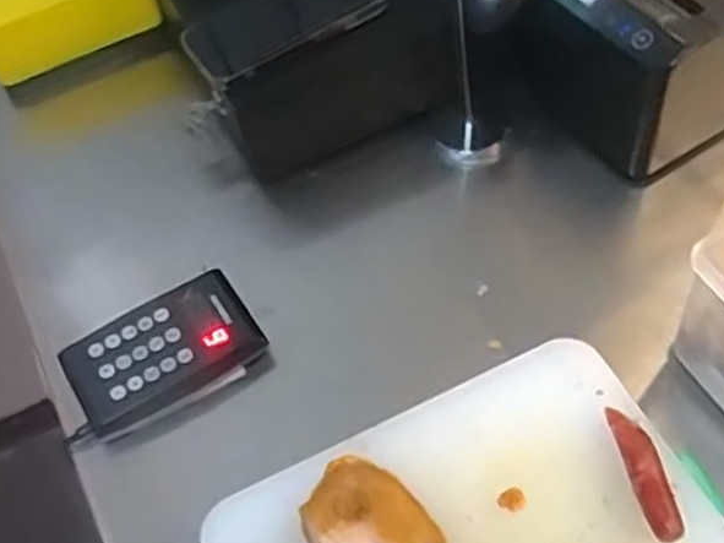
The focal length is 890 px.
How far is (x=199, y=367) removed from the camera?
61.0cm

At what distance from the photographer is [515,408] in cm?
55.7

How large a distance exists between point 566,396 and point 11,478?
4.013ft

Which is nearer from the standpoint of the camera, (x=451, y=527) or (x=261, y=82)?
(x=451, y=527)

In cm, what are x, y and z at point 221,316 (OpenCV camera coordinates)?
(-9.9, 3.2, 62.3)

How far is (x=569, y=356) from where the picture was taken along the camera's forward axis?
0.573 meters

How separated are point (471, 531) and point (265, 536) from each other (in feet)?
0.393

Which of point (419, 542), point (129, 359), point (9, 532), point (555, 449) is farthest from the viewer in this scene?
point (9, 532)

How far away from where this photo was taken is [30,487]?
4.882 ft

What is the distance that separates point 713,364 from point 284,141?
14.08 inches

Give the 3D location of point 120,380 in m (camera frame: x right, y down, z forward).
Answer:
(-0.163, 0.074, 0.603)

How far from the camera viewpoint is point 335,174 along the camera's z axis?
731 mm

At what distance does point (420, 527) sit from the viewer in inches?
19.48

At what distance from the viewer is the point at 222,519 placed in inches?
20.84

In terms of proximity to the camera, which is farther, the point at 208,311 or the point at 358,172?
the point at 358,172

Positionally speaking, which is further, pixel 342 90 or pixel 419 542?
pixel 342 90

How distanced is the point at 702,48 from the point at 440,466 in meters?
0.327

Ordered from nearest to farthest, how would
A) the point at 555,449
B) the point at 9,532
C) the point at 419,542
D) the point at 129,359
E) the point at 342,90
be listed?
the point at 419,542
the point at 555,449
the point at 129,359
the point at 342,90
the point at 9,532

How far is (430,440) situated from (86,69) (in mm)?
523

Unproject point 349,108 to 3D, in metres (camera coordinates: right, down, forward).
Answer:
(-0.010, -0.130, 0.712)

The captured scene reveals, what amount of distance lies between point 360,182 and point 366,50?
0.108 metres

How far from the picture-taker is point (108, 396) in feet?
1.969

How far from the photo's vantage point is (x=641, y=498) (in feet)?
1.658
